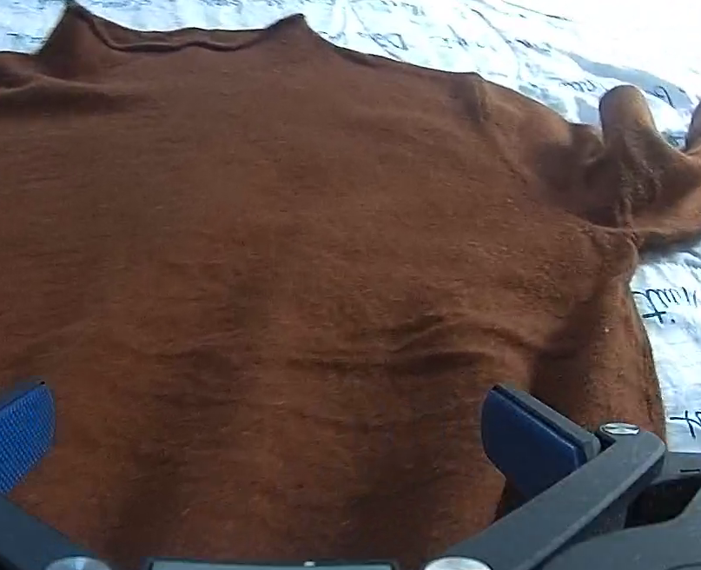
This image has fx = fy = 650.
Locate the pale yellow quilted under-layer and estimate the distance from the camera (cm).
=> not in frame
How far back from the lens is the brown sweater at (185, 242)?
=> 25.5 centimeters
